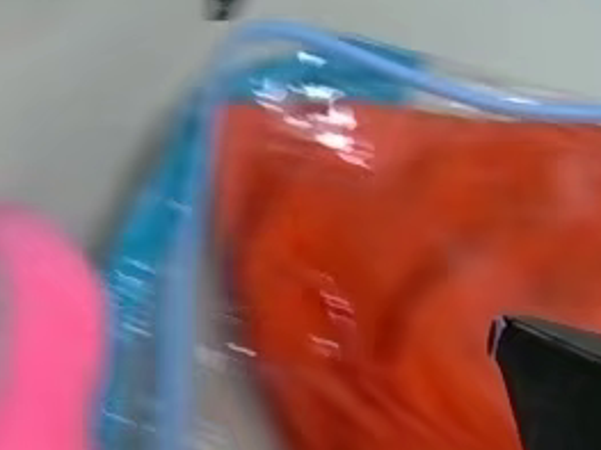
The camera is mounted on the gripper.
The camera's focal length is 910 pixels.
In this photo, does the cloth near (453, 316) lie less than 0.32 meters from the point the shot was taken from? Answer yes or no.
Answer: yes
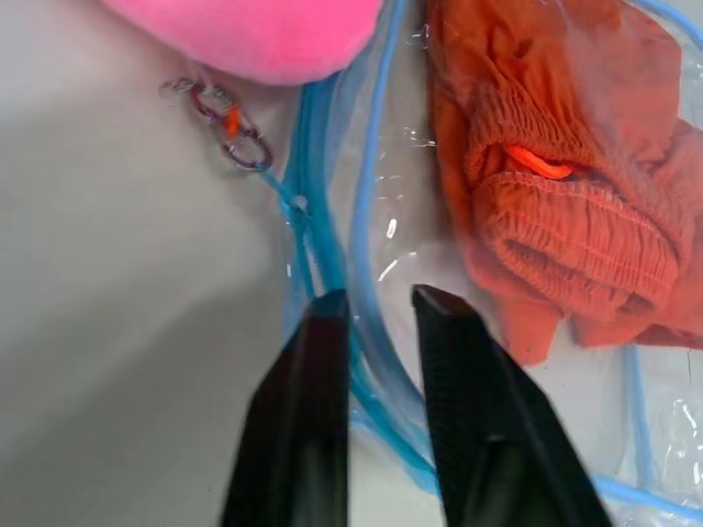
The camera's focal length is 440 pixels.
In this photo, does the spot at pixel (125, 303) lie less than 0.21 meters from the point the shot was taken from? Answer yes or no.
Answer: yes
